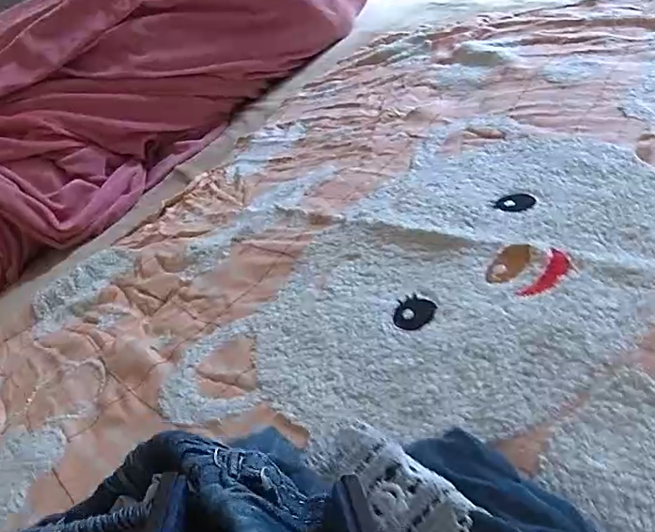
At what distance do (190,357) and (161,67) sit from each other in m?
0.587

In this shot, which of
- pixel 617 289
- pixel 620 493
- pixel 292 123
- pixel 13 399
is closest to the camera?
pixel 620 493

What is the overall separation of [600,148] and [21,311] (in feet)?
1.872

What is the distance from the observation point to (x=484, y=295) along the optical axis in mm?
304

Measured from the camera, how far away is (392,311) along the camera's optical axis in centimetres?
32.8

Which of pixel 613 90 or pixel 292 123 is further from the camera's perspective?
pixel 292 123

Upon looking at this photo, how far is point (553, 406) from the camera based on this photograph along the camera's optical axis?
0.227 meters

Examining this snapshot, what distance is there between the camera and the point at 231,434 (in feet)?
0.977

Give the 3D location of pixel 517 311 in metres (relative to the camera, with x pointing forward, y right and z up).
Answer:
(0.282, 0.097, -0.021)

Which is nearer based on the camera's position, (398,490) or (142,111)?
(398,490)

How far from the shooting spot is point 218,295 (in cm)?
43.2

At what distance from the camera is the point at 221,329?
39.4 centimetres

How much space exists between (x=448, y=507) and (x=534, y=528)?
0.030m

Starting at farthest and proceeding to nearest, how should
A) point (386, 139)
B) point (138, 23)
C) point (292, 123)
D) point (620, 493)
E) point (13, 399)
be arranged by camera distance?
point (138, 23), point (292, 123), point (386, 139), point (13, 399), point (620, 493)

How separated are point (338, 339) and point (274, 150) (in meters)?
0.382

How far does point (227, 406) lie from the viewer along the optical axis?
31.8 cm

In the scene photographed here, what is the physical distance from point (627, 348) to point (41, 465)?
1.158 feet

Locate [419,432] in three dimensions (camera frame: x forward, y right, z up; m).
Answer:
(0.249, 0.042, -0.073)

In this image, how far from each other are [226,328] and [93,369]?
0.380 ft

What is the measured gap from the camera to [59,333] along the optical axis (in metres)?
0.499

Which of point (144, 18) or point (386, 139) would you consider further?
point (144, 18)

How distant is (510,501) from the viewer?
0.587 ft

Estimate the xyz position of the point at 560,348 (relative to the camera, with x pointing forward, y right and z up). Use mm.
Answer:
(250, 108, -35)
